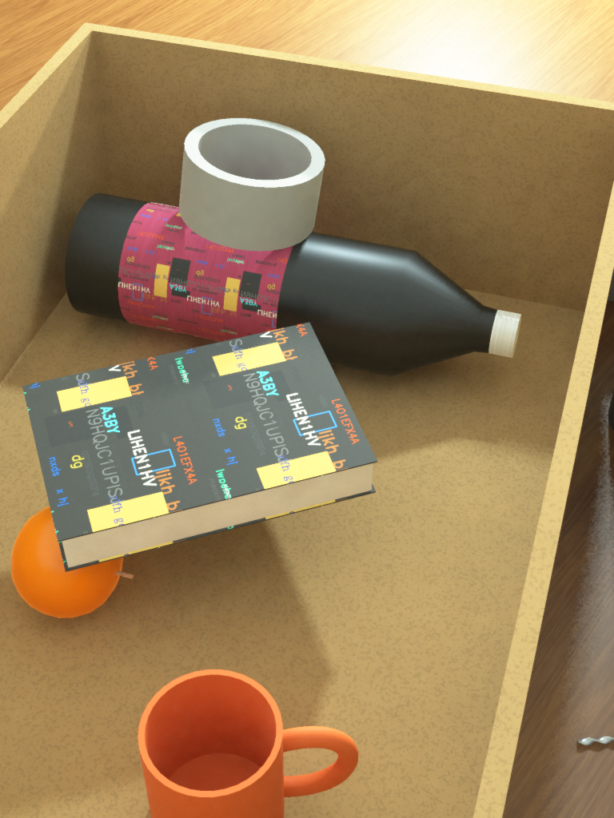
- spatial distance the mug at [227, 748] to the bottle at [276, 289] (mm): 311
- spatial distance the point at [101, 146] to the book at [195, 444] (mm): 349
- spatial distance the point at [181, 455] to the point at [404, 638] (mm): 165
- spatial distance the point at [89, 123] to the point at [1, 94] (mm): 286
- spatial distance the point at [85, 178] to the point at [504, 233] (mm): 314
